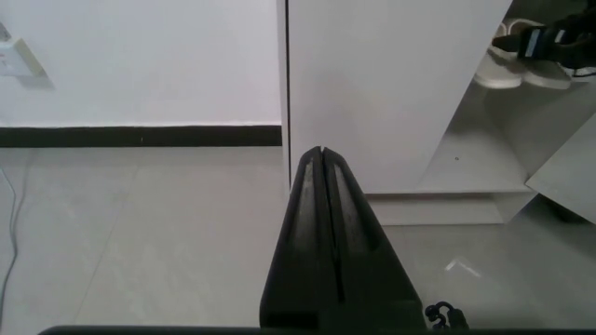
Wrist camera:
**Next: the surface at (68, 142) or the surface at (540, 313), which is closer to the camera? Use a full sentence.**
The nearer to the camera, of the surface at (68, 142) and the surface at (540, 313), is the surface at (540, 313).

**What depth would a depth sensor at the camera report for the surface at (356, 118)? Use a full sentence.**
The z-distance from the camera to the surface at (356, 118) is 416 mm.

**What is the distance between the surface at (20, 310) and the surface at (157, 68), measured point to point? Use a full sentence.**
As the crow flies, the surface at (20, 310) to the surface at (157, 68) is 523 mm.

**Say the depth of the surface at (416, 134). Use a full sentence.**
The surface at (416, 134) has a depth from the camera of 442 mm.

